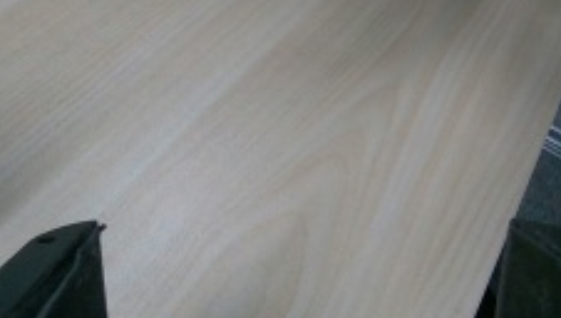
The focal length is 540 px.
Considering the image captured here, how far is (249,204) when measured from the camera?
16.9 cm

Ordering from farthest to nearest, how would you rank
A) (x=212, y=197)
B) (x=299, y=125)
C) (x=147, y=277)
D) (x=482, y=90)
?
1. (x=482, y=90)
2. (x=299, y=125)
3. (x=212, y=197)
4. (x=147, y=277)

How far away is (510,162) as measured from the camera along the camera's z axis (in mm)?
211

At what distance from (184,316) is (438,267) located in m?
0.08

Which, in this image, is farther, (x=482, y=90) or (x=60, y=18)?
(x=482, y=90)

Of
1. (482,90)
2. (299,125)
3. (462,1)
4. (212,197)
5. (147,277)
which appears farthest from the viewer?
(462,1)

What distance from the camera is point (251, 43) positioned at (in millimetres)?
214

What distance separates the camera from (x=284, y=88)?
0.670 feet

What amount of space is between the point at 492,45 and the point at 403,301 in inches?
5.60

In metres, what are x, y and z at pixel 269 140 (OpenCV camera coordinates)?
(-0.004, -0.006, 0.187)

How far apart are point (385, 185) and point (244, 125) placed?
0.174 ft

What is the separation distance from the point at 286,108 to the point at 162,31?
5.6 cm

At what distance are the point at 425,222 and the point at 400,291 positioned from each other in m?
0.03

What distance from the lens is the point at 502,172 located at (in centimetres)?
20.6

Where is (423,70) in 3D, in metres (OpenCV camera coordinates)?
(0.059, -0.036, 0.230)

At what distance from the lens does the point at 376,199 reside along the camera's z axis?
0.18 m

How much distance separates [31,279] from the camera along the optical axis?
0.230 feet

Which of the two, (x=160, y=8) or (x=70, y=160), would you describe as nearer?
(x=70, y=160)

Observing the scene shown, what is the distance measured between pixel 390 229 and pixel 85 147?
0.10 m

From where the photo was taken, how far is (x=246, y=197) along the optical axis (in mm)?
171

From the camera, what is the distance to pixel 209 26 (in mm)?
214

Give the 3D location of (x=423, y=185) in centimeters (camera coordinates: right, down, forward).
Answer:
(5.0, 1.0, 19.3)

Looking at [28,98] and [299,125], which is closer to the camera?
[28,98]
